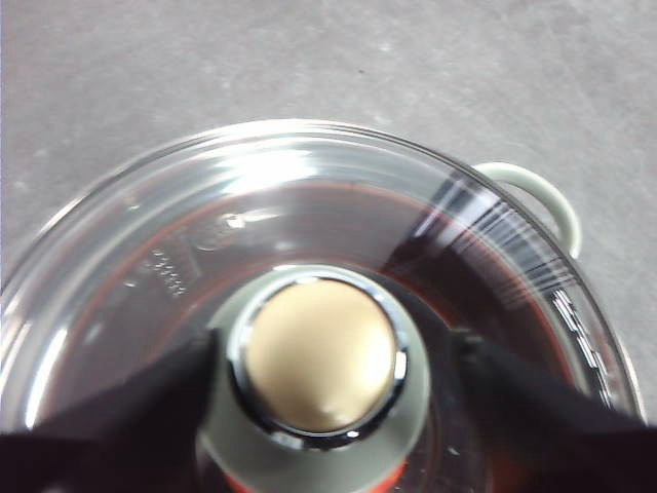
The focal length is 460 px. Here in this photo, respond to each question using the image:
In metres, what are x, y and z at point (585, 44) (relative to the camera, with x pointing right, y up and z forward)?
(0.255, 0.207, 0.478)

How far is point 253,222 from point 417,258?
8.0 cm

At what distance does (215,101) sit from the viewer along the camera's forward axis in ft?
1.350

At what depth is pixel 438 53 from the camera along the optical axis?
0.459 meters

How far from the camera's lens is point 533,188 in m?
0.249

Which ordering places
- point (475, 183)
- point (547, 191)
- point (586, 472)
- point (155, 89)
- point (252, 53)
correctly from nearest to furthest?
point (586, 472) → point (475, 183) → point (547, 191) → point (155, 89) → point (252, 53)

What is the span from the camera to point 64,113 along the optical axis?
1.303 feet

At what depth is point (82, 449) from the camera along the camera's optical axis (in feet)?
0.242

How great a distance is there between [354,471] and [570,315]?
0.400 feet

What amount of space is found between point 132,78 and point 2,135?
0.115m

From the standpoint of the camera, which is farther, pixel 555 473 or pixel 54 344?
pixel 54 344

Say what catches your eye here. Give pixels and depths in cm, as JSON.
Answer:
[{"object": "knob", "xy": [321, 354], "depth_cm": 12.2}]

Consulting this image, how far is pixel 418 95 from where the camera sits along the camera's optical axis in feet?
1.415

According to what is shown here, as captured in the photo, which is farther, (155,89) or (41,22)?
(41,22)

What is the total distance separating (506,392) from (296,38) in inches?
16.97

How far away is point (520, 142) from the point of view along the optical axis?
0.413 m

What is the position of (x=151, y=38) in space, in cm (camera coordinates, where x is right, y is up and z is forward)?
(-17.4, 19.7, 44.3)

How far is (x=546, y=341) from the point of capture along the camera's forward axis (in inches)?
7.81
